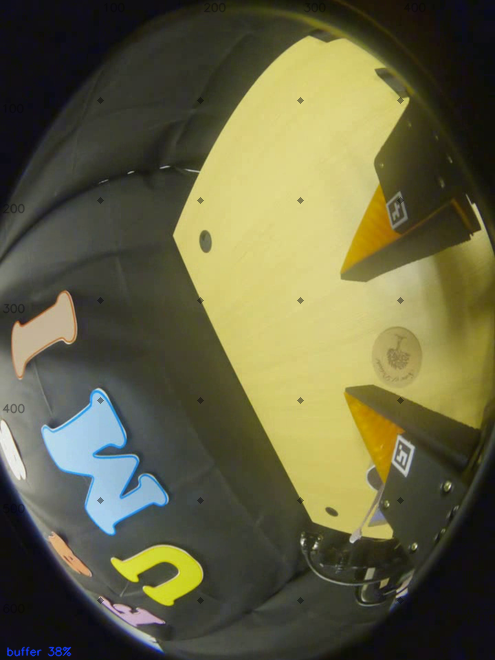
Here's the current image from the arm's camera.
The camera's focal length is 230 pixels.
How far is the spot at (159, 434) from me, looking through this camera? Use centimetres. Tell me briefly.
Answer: Looks like 45 centimeters.
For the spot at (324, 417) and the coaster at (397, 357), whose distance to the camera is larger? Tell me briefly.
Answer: The spot at (324, 417) lies farther out.
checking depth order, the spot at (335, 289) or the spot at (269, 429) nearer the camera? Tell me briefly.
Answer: The spot at (335, 289) sits closer.
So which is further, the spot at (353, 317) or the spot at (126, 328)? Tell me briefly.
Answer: It would be the spot at (126, 328).
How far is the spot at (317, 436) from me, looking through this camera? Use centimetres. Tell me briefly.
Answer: Its depth is about 42 centimeters.
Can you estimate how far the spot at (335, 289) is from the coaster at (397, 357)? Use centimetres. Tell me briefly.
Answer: Around 13 centimeters.
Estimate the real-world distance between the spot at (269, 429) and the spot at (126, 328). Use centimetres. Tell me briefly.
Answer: Best guess: 51 centimeters.
